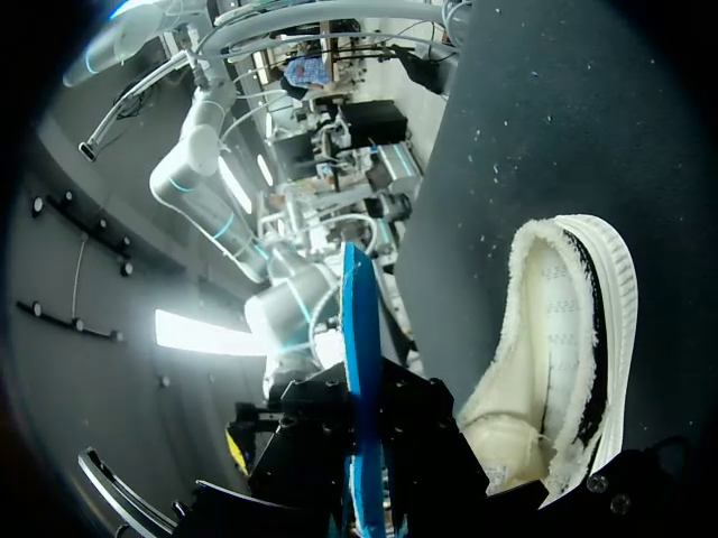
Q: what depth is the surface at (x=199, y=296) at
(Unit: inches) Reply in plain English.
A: From where the picture was taken, the surface at (x=199, y=296) is about 103.4 inches away.
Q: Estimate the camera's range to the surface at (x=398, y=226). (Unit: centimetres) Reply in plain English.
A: The surface at (x=398, y=226) has a depth from the camera of 317.6 centimetres.
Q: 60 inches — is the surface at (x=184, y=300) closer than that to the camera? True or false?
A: false
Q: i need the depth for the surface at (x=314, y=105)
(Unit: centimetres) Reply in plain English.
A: The distance between the lens and the surface at (x=314, y=105) is 365.4 centimetres.
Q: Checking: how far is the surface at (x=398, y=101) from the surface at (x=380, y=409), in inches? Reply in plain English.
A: The direct distance between the surface at (x=398, y=101) and the surface at (x=380, y=409) works out to 95.1 inches.
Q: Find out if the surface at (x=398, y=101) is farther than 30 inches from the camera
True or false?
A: true
